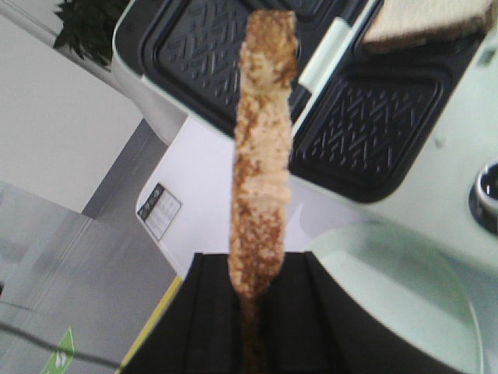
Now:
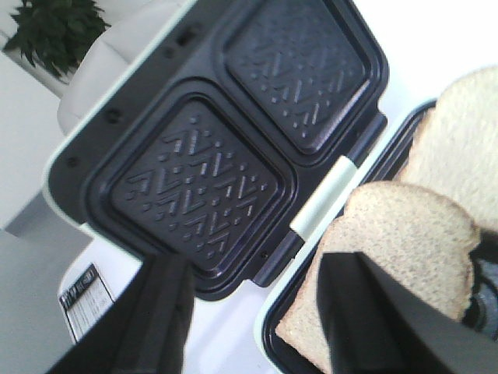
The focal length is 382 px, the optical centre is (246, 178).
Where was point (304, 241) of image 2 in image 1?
[313, 94]
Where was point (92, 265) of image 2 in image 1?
[158, 184]
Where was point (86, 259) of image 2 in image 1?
[154, 179]
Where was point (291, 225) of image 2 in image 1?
[299, 81]
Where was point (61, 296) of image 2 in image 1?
[139, 211]
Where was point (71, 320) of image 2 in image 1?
[149, 224]
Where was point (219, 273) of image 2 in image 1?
hidden
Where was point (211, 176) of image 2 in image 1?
[229, 42]
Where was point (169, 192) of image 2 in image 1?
[199, 55]
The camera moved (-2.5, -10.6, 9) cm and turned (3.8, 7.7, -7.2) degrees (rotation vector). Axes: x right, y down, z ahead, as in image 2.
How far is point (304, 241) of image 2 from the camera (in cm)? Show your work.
Match in image 1: (313, 94)
Lens distortion: small
Corrected for the turn = (313, 94) rotated by (-3.8, -7.7, 7.2) degrees = (269, 127)
Disparity in y = 127 - 241 = -114 px
Pixels from centre = 127 - 178 = -51 px
Depth = (focal length × move down - pixels from centre × move ahead) / disparity = (382 × (-10.6) - (-51) × 9) / (-114) = (-4049.2 - (-459)) / (-114) = -3590.2 / (-114) = 31.5 cm
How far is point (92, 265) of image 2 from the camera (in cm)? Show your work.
Match in image 1: (158, 184)
Lens distortion: small
Corrected for the turn = (158, 184) rotated by (-3.8, -7.7, 7.2) degrees = (100, 195)
Disparity in y = 195 - 265 = -70 px
Pixels from centre = 195 - 178 = 17 px
Depth = (focal length × move down - pixels from centre × move ahead) / disparity = (382 × (-10.6) - 17 × 9) / (-70) = (-4049.2 - 153) / (-70) = -4202.2 / (-70) = 60.0 cm
